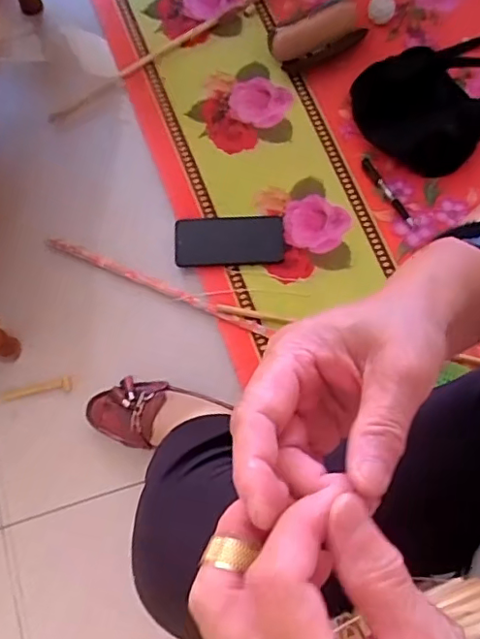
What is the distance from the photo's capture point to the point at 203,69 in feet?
3.02

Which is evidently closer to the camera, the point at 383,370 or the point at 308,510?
the point at 308,510

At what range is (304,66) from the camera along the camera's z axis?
89.1 cm

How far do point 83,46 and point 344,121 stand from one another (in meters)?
0.56

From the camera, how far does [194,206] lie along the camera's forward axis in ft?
2.89

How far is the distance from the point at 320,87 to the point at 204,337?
430 millimetres

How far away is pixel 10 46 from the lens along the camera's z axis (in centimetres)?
103.9

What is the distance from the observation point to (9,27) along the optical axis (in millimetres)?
1007

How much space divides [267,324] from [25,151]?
475mm

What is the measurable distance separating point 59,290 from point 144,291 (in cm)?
12.3

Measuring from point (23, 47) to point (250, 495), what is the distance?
1.08 m

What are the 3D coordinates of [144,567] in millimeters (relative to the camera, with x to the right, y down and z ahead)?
(-60, 158, 358)

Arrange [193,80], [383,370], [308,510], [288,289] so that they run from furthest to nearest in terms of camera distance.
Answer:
[193,80] > [288,289] > [383,370] > [308,510]

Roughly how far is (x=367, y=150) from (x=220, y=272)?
0.29 m

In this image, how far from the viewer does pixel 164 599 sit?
0.34 meters

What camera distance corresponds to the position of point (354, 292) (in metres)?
0.83

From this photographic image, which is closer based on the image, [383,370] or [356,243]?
[383,370]

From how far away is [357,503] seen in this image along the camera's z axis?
0.601 ft

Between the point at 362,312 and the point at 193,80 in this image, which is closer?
the point at 362,312

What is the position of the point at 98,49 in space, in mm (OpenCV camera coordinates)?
(-268, -517, 1140)

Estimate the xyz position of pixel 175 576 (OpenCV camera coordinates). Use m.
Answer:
(-0.041, 0.164, 0.355)

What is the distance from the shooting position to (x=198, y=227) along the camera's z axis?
0.84 meters

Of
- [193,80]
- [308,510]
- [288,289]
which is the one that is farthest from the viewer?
[193,80]
